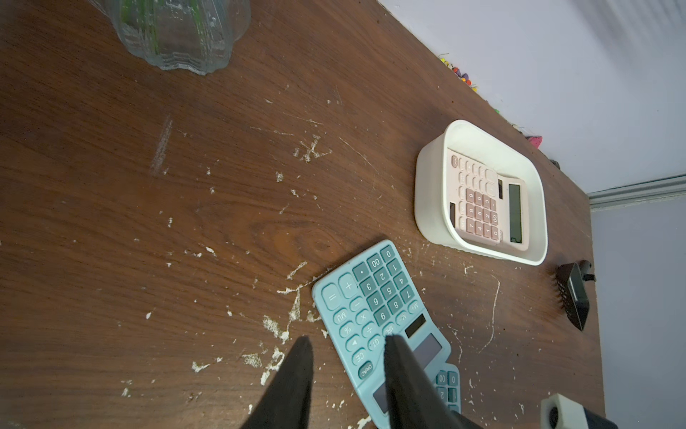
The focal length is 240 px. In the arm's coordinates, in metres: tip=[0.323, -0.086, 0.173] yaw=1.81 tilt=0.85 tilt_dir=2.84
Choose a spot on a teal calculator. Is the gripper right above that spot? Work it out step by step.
Teal calculator: pixel (368, 301)
Spot straight below the gripper: (261, 303)
Offset right in the picture ≈ 0.107 m
Offset up in the picture ≈ -0.003 m
Picture right, in the arm's axes = (cos(yaw), sin(yaw)) = (cos(1.81), sin(1.81)) = (-0.237, 0.972)
Picture up, in the arm's axes = (-sin(yaw), cos(yaw)) = (-0.972, -0.237)
Move = offset right × picture right + offset up × picture up = 0.107 × (-0.237, 0.972) + (-0.003) × (-0.972, -0.237) = (-0.022, 0.105) m
New position = tip + move = (0.323, -0.086) + (-0.022, 0.105) = (0.301, 0.019) m
Length of the move = √((-0.022)² + 0.105²) = 0.107 m
Lined up (within 0.02 m)? 0.107 ≥ 0.02, so no
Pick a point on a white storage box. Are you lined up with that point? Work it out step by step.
White storage box: pixel (465, 139)
Spot straight below the gripper: (261, 303)
Offset right in the picture ≈ 0.264 m
Offset up in the picture ≈ 0.205 m
Picture right, in the arm's axes = (cos(yaw), sin(yaw)) = (cos(1.81), sin(1.81)) = (-0.237, 0.972)
Picture up, in the arm's axes = (-sin(yaw), cos(yaw)) = (-0.972, -0.237)
Move = offset right × picture right + offset up × picture up = 0.264 × (-0.237, 0.972) + 0.205 × (-0.972, -0.237) = (-0.262, 0.208) m
New position = tip + move = (0.323, -0.086) + (-0.262, 0.208) = (0.061, 0.122) m
Length of the move = √((-0.262)² + 0.208²) = 0.335 m
Lined up (within 0.02 m)? 0.335 ≥ 0.02, so no
